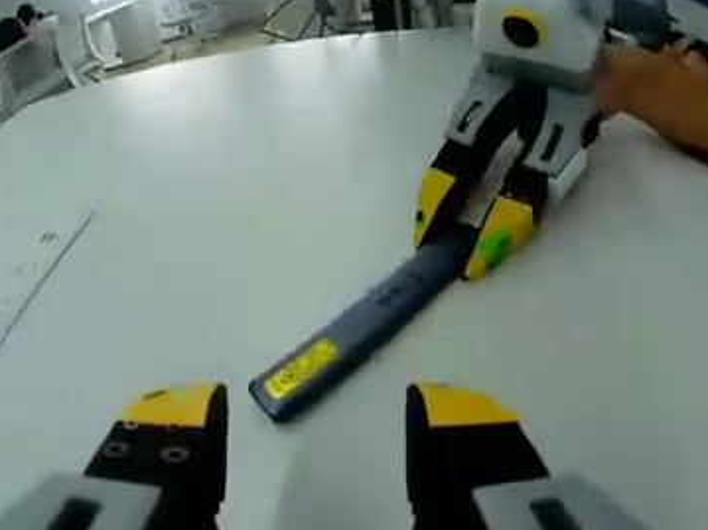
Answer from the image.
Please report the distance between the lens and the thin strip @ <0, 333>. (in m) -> 0.218 meters
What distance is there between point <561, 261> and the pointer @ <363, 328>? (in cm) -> 12.2 centimeters
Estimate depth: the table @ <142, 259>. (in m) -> 0.263 meters
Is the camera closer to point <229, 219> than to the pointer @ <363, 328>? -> no
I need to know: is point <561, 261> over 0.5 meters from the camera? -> no
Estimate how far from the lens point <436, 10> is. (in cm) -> 155.3 centimeters
